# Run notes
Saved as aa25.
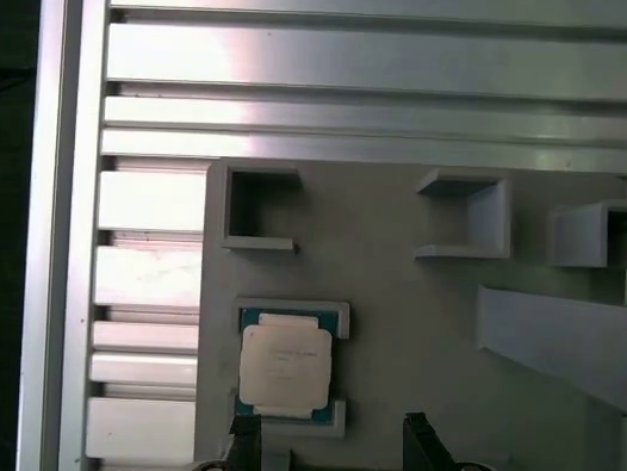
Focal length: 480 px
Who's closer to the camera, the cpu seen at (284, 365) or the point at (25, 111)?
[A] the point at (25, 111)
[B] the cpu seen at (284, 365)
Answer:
B
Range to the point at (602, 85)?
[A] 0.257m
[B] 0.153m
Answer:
A
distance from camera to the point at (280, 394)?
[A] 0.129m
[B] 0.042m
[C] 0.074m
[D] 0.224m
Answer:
D
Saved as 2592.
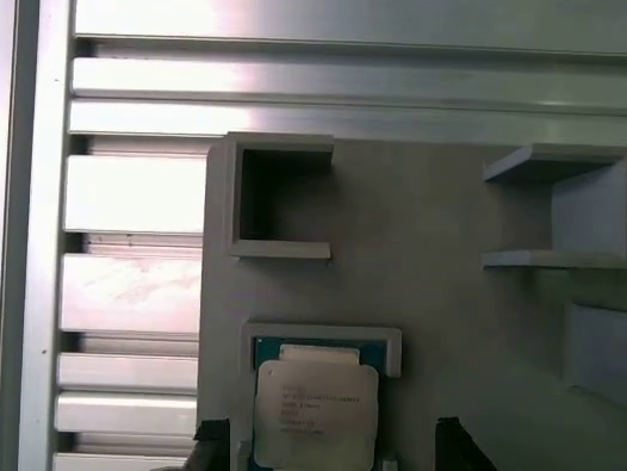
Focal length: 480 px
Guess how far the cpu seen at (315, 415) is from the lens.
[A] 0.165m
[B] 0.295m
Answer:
A
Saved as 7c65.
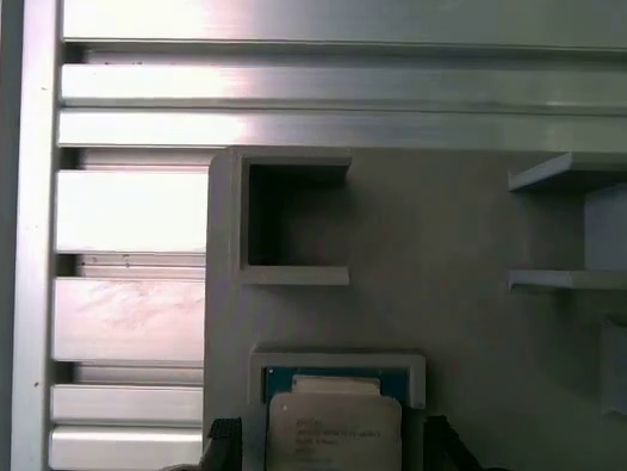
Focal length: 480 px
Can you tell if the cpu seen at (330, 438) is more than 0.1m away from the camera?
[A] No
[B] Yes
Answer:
B
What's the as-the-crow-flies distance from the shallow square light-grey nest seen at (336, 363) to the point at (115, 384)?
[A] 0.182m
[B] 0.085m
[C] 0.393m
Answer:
B
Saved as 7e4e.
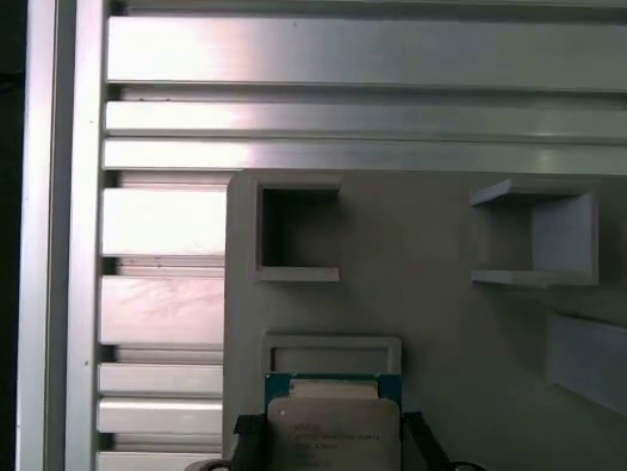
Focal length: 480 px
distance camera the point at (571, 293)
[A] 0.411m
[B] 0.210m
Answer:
B
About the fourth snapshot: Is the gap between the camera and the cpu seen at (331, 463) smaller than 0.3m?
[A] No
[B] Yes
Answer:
B
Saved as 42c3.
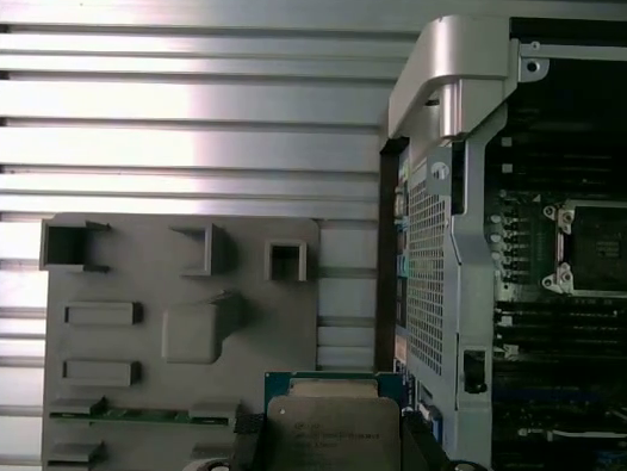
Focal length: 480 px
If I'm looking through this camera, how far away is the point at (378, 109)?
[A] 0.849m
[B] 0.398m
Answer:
B
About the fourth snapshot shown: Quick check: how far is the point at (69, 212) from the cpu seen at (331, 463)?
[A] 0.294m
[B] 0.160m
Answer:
B
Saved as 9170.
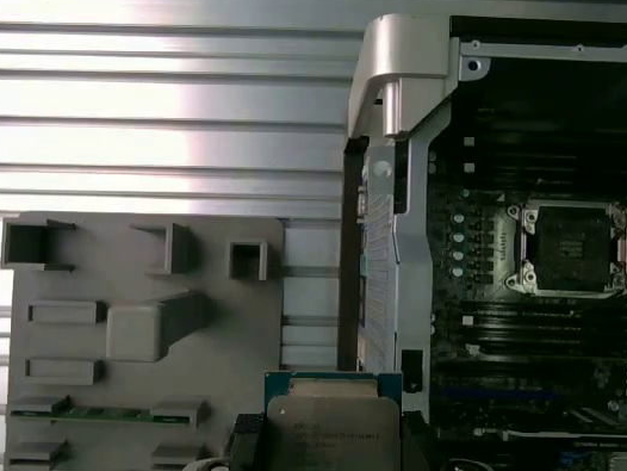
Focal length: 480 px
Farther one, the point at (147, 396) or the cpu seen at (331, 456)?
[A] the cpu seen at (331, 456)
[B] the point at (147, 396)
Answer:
B
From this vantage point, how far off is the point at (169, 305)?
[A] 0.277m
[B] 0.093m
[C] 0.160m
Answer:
A
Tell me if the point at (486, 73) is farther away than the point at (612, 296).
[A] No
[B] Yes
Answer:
A
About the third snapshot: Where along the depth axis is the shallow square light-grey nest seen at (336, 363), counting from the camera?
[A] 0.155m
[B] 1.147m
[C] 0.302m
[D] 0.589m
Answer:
A
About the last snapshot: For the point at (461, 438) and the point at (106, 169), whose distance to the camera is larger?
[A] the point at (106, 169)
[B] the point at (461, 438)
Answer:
A
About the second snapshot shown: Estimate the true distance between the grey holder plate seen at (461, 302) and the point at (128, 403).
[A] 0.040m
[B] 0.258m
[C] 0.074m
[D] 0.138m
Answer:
D
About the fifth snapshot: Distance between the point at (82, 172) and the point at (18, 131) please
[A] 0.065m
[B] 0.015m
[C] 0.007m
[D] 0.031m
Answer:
A
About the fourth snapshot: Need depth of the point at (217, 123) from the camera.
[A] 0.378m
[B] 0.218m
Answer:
B
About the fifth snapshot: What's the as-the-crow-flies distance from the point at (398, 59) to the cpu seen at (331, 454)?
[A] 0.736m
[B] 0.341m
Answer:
B
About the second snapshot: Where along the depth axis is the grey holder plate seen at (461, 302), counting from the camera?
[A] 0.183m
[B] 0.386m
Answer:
A
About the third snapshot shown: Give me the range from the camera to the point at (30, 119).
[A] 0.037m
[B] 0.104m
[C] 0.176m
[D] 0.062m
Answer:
C
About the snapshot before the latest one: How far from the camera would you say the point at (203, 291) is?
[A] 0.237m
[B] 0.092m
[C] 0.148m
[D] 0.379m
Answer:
D
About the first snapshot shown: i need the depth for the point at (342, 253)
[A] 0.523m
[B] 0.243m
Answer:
B
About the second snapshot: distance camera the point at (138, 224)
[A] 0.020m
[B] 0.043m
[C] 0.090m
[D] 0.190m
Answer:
D
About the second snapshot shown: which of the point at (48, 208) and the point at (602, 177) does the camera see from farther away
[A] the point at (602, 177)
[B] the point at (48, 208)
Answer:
B
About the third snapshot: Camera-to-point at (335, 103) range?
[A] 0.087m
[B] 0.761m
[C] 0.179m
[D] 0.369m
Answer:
C
